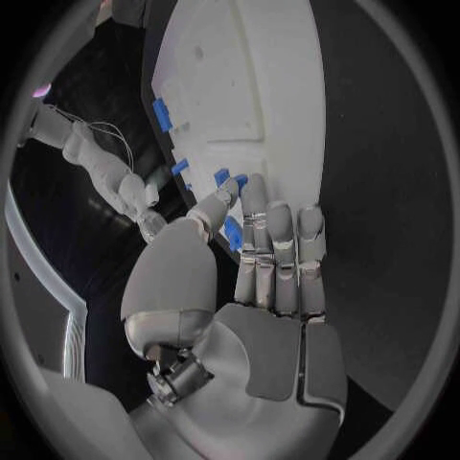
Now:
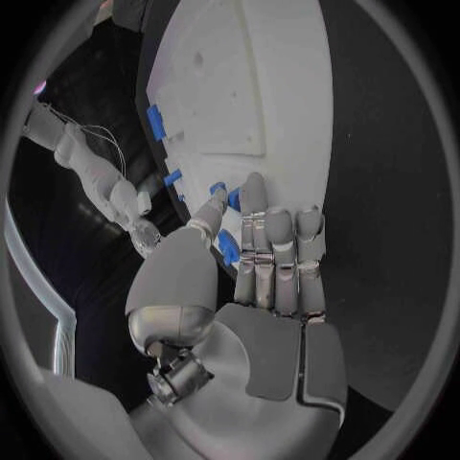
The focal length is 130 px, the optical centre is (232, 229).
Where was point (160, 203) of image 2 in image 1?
[169, 194]
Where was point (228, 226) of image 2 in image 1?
[233, 212]
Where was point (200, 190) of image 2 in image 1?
[206, 178]
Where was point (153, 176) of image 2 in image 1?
[161, 168]
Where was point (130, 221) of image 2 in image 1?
[139, 213]
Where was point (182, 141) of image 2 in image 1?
[188, 131]
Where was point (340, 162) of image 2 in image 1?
[335, 143]
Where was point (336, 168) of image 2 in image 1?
[332, 148]
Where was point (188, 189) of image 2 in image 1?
[194, 177]
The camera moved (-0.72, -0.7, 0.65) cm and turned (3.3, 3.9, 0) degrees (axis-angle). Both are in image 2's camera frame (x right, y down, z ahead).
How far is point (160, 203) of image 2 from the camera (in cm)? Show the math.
In image 1: (169, 194)
Lens distortion: too large to triangulate
Estimated depth ≈ 119.5 cm
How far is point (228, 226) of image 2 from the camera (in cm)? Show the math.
In image 1: (233, 212)
Lens distortion: small
With the camera's turn undone = (233, 212) rotated by (-3.3, -3.9, 0) degrees = (224, 220)
Shift in y = 220 − 226 = -6 px, too small to triangulate
Estimated depth ≈ 22.9 cm
